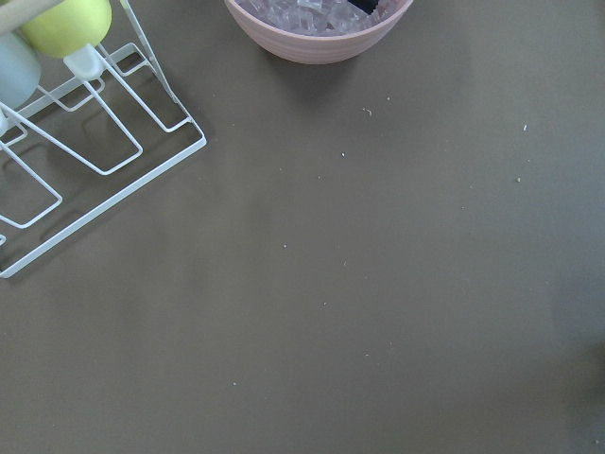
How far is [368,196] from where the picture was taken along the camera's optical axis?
0.437 m

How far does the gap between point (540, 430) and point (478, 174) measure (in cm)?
24.6

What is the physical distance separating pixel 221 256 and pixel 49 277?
0.159 metres

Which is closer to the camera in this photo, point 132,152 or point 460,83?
point 132,152

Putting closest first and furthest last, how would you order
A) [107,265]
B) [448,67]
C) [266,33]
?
[266,33] → [107,265] → [448,67]

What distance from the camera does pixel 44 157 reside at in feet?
1.407

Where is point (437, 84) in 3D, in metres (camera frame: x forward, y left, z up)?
(0.467, -0.143, 0.154)

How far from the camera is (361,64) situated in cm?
46.8

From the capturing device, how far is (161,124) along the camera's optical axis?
0.413 metres

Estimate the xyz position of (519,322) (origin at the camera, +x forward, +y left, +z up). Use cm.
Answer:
(41.7, -20.6, -8.8)

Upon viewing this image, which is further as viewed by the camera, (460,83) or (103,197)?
(460,83)

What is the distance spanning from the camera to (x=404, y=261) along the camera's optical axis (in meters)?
0.425

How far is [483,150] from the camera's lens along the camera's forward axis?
17.85 inches

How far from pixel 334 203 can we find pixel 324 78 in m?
0.137

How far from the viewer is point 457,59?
18.69 inches

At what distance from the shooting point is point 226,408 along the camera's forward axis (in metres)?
0.389

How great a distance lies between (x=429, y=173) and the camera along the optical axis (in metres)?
0.445

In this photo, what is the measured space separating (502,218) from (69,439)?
0.448m

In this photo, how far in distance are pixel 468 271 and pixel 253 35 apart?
0.981ft

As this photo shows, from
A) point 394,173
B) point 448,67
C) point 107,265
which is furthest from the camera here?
point 448,67

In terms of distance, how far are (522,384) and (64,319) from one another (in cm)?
42.3

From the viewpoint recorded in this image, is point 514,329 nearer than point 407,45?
Yes

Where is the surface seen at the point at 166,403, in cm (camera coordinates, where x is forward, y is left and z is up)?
(38.8, 12.0, -15.3)
